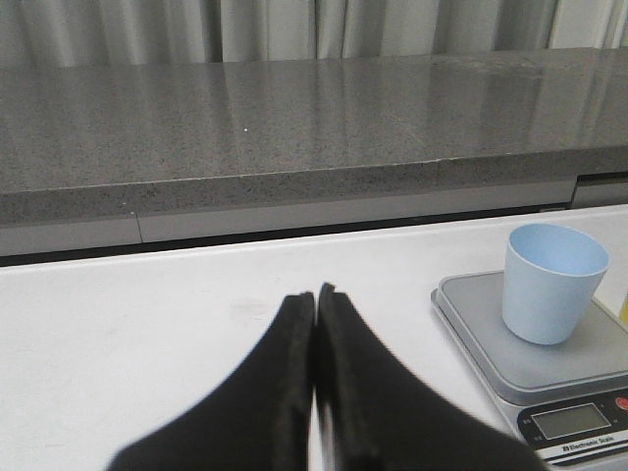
[request] What's the physical length of the cup at pixel [554, 294] (inches)?
[reply] Around 4in, longest side.
